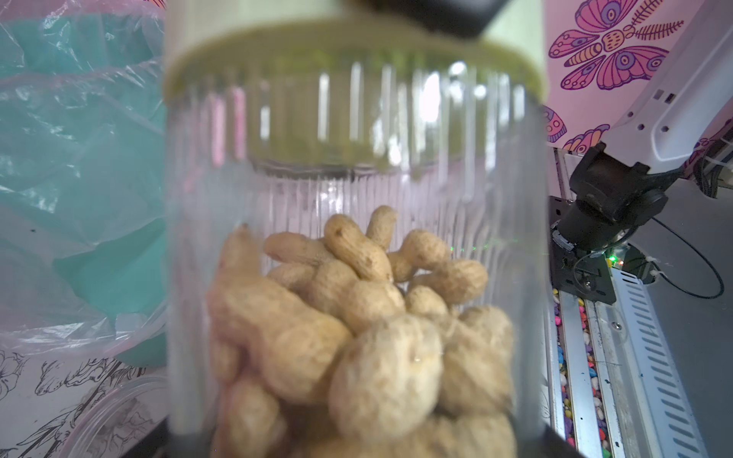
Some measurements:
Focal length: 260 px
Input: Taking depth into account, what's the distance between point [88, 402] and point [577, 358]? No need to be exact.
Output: About 0.53 meters.
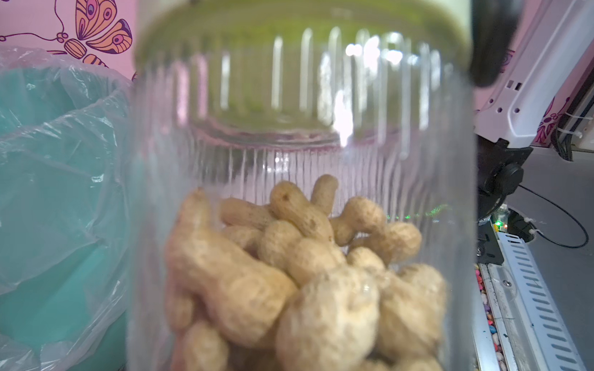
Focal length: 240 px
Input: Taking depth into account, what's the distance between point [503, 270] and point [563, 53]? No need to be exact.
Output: About 0.28 meters.
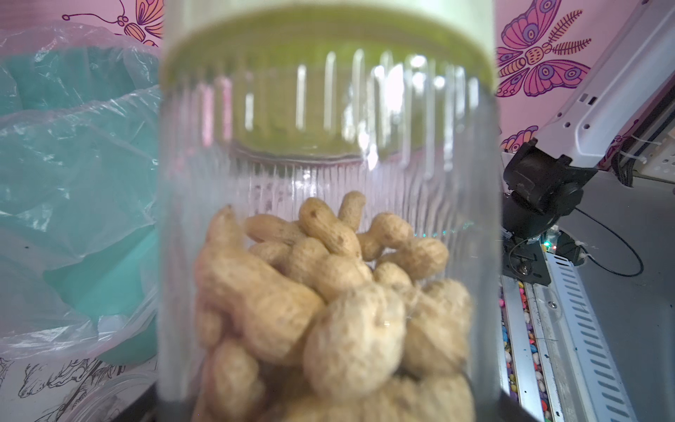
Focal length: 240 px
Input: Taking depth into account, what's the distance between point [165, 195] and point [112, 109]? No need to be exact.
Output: About 0.06 meters.
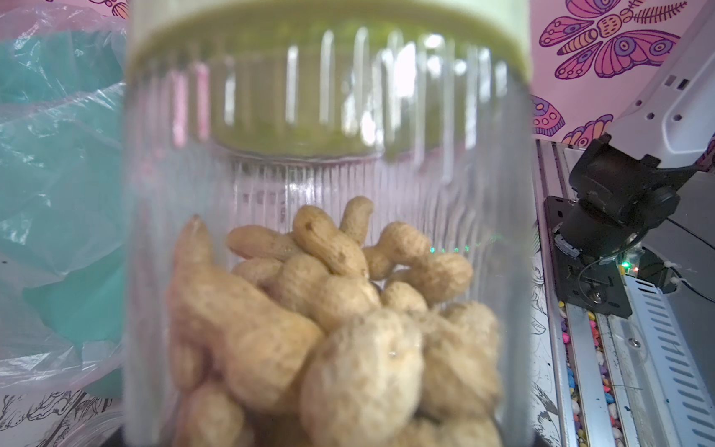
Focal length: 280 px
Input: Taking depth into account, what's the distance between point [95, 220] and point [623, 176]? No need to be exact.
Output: About 0.47 meters.
